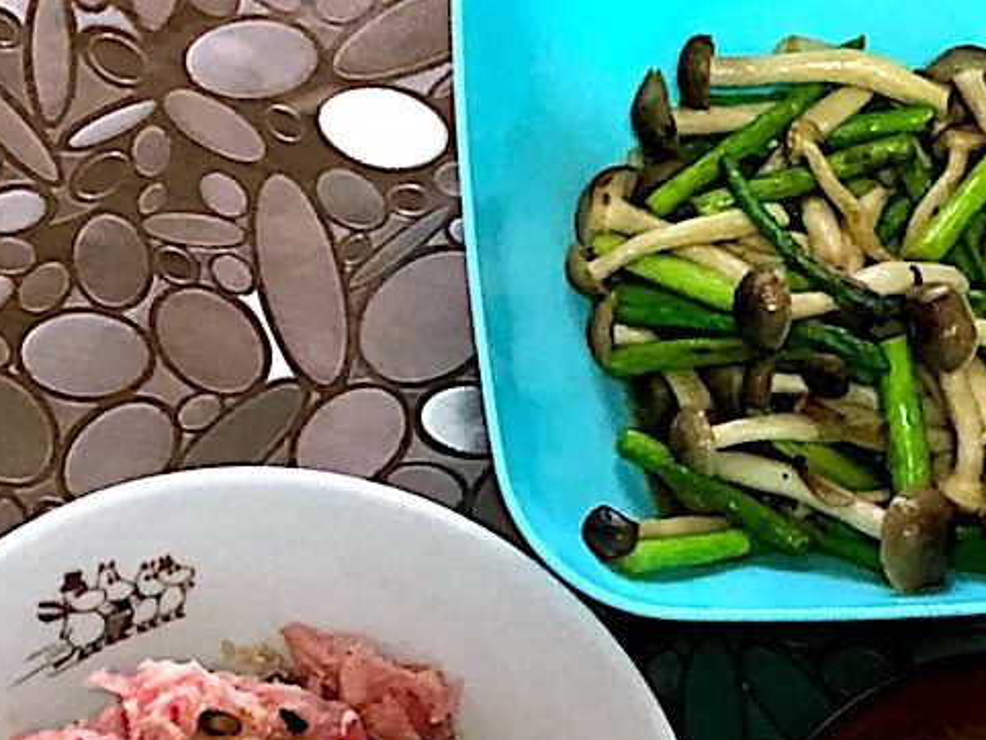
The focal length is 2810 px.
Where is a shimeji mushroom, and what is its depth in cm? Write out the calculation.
Position in the image: (886, 526)
Opposite edges: (712, 454), (950, 552)
Span in pixels = √((950 - 712)² + (552 - 454)²) = 257 px
True span ≈ 5.0 cm
Depth = focal length · true span / span in pixels = 2810 · 5.0 / 257 = 54.7 cm
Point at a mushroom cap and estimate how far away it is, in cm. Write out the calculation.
Position in the image: (917, 540)
Opposite edges: (913, 591), (923, 489)
Span in pixels = √((923 - 913)² + (591 - 489)²) = 102 px
True span ≈ 2.0 cm
Depth = focal length · true span / span in pixels = 2810 · 2.0 / 102 = 55.1 cm
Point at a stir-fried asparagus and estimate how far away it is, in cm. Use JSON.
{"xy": [854, 313], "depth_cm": 56.5}
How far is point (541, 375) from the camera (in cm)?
56.2
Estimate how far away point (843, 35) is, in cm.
60.1
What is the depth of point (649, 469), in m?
0.56
